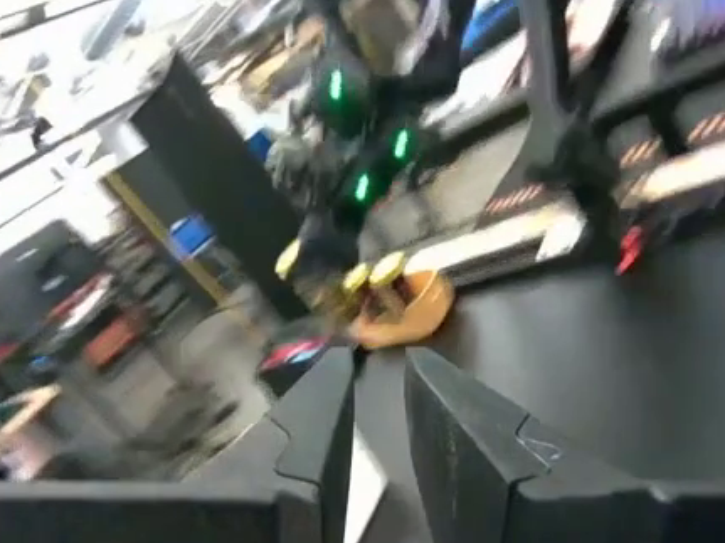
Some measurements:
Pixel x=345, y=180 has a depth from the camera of 0.55 metres.
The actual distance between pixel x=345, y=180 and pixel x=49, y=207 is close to 4.76 metres.
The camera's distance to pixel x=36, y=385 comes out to 2.88 metres.
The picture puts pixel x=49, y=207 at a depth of 4.47 metres.
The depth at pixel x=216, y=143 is 2.97 metres.
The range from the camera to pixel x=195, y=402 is 3.51 metres.
